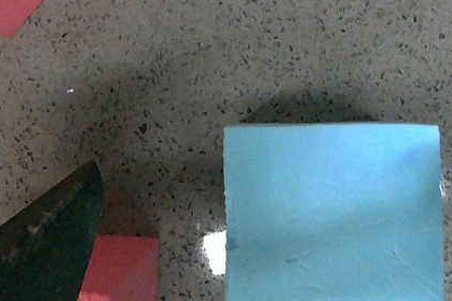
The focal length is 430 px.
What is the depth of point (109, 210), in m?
0.179
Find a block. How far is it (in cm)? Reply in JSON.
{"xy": [331, 230], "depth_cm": 11.5}
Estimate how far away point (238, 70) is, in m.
0.180
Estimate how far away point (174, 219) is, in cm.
17.7
